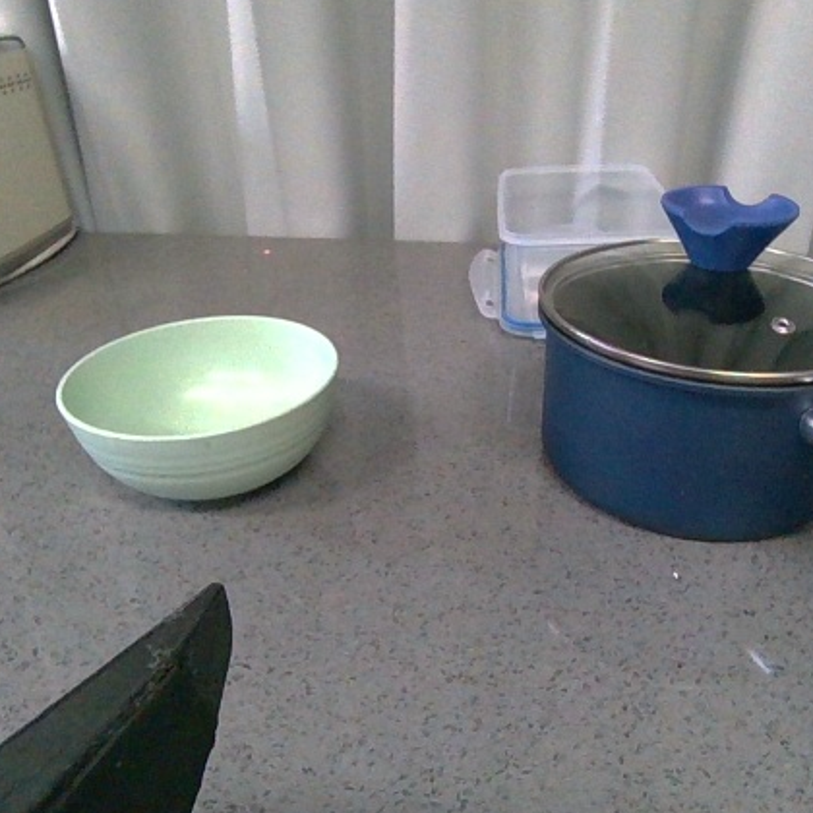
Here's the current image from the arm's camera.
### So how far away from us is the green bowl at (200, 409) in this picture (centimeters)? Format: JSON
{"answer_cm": 43.4}

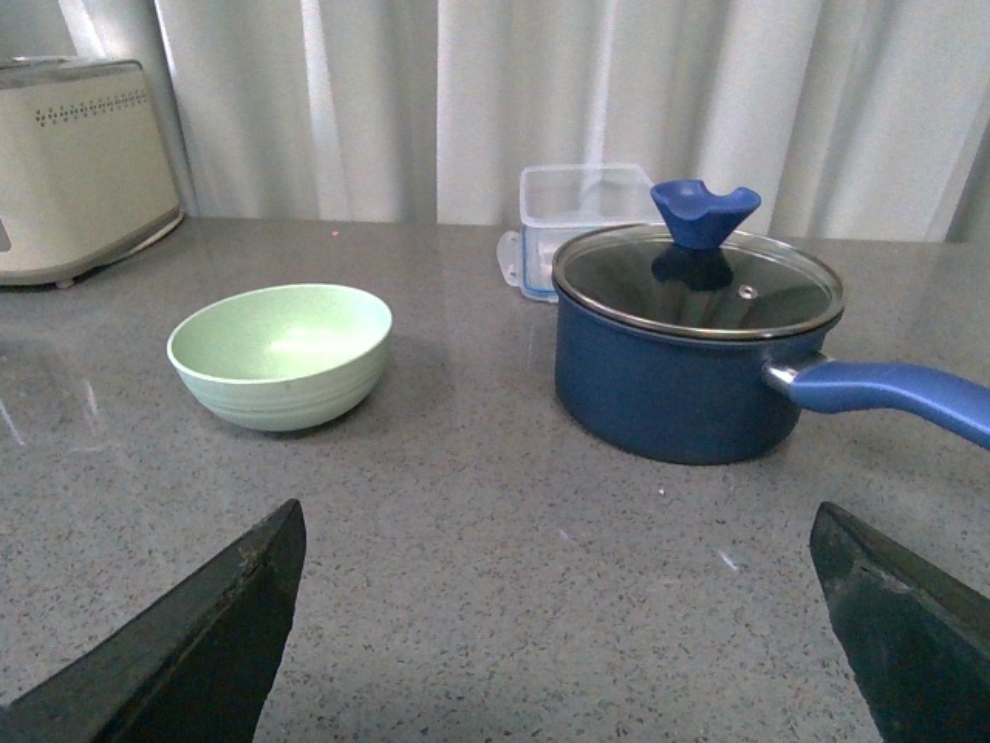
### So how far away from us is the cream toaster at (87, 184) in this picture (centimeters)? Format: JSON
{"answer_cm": 58.7}

